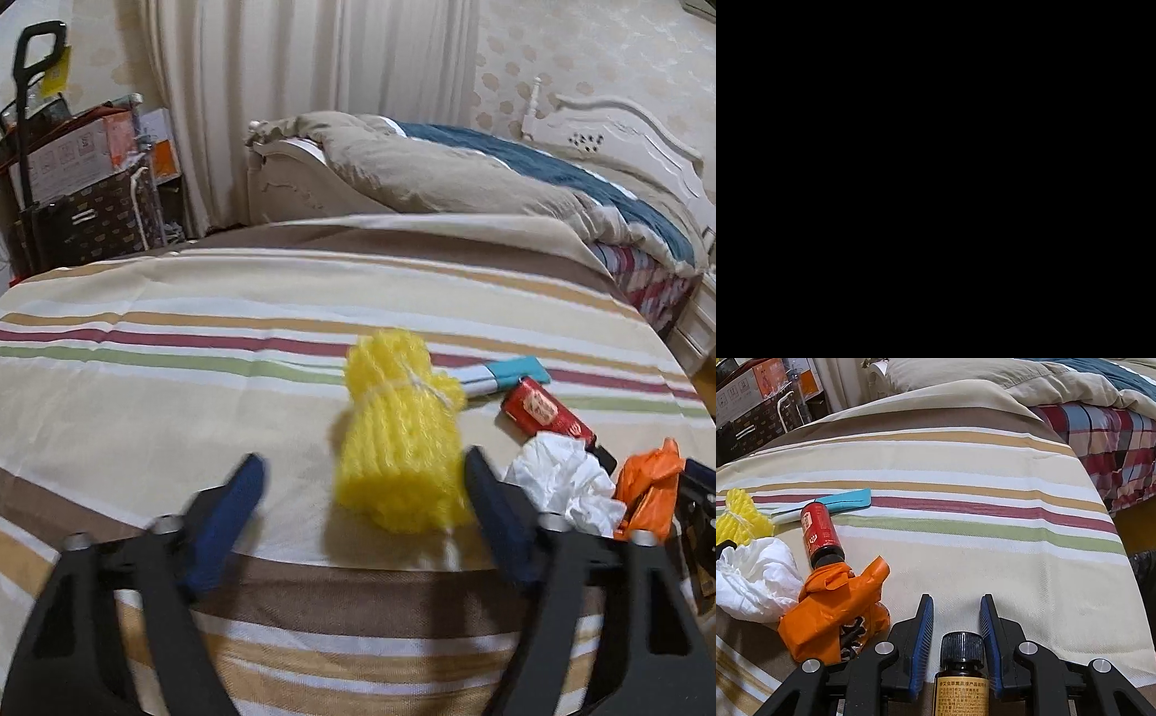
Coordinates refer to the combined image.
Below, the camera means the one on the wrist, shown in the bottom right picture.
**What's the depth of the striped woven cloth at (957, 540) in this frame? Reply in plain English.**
The picture puts the striped woven cloth at (957, 540) at a depth of 15.5 cm.

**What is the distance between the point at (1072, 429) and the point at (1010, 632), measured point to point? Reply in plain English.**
Measured point to point, the point at (1072, 429) and the point at (1010, 632) are 44.4 cm apart.

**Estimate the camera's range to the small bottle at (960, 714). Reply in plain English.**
The range from the camera to the small bottle at (960, 714) is 7.2 cm.

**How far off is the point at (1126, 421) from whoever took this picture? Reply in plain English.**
From the lens, the point at (1126, 421) is about 41.2 cm away.

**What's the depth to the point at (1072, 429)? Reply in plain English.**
The range from the camera to the point at (1072, 429) is 37.9 cm.

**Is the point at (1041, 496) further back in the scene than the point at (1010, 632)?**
yes

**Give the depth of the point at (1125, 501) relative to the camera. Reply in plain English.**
The camera sees the point at (1125, 501) at a depth of 63.2 cm.

